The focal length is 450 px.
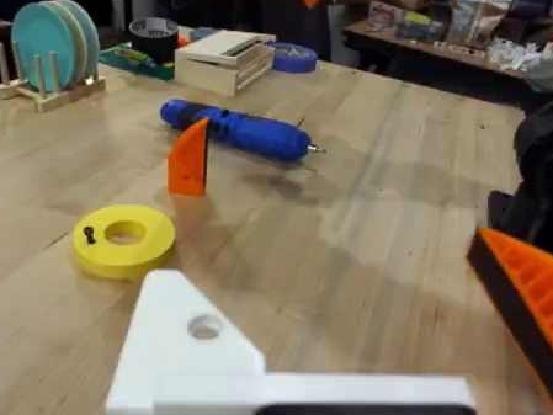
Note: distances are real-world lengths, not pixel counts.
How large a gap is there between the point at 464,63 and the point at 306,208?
1401mm

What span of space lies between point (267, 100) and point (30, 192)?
1.347ft

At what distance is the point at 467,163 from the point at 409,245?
24.8 centimetres

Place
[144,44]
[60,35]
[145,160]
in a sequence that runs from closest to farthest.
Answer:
[145,160] → [60,35] → [144,44]

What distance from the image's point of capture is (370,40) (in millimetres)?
1736

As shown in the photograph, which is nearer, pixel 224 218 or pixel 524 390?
pixel 524 390

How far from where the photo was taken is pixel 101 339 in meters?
0.323

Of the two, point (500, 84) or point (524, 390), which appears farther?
point (500, 84)

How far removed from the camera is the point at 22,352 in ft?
0.996

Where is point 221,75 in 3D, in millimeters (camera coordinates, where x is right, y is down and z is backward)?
(-91, -216, -739)

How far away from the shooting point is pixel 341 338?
35.6cm

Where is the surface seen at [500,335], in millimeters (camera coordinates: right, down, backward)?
(189, 108, -382)

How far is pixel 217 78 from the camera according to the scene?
0.743 meters

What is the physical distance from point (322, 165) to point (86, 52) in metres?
0.370

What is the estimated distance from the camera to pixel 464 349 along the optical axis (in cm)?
36.5

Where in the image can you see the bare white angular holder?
(180, 349)

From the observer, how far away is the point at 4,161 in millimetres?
495

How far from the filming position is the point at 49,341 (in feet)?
1.031
